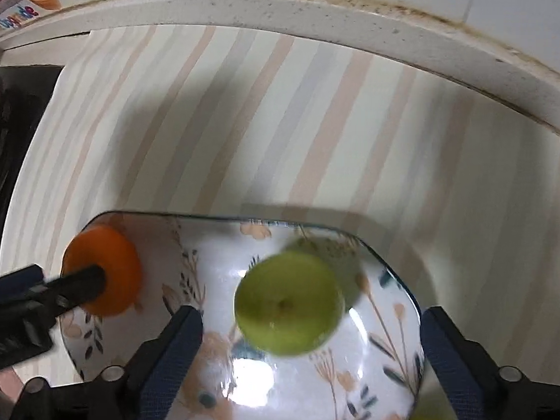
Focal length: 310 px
**Am I right that the green fruit seen at (288, 300) is wider than 90 millimetres?
(a) Yes
(b) No**
(b) No

**What's the camera's distance to the orange seen at (102, 246)?
(a) 164 millimetres
(b) 111 millimetres
(c) 241 millimetres
(d) 76 millimetres**
(a) 164 millimetres

**which is nearer, the oval patterned plate seen at (318, 410) or the green fruit seen at (288, 300)
(a) the oval patterned plate
(b) the green fruit**
(b) the green fruit

